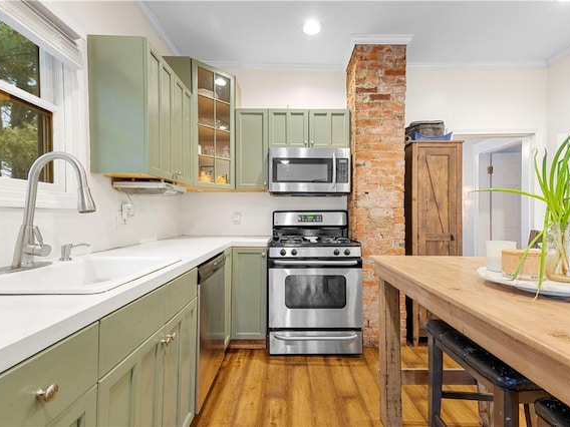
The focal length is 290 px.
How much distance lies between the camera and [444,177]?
2.58m

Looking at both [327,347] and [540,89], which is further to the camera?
[540,89]

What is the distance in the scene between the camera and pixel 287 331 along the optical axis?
2414 millimetres

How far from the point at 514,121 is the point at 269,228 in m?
2.90

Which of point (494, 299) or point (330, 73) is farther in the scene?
point (330, 73)

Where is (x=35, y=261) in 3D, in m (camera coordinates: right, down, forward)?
(-1.09, 0.21, 1.31)

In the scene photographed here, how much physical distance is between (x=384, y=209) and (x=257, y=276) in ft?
4.25

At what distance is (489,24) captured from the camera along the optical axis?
2419 millimetres

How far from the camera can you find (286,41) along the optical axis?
106 inches

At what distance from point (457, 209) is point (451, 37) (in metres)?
1.59

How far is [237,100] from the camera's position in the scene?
294 cm

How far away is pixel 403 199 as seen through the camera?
2666mm

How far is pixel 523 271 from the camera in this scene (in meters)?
0.88

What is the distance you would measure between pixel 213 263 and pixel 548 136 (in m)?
3.67

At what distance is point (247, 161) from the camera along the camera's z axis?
287cm

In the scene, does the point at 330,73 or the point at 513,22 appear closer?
the point at 513,22

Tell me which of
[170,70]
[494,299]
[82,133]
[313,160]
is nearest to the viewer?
[494,299]

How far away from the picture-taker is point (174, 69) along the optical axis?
2.51 meters

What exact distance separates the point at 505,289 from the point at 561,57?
11.1 feet

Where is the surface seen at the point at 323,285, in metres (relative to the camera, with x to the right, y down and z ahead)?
(0.33, 0.60, 2.41)

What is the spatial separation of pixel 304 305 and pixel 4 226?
1907 millimetres

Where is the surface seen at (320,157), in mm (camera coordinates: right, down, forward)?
(336, -516, 2688)

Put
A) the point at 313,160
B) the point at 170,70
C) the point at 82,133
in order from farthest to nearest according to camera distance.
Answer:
the point at 313,160 > the point at 170,70 > the point at 82,133
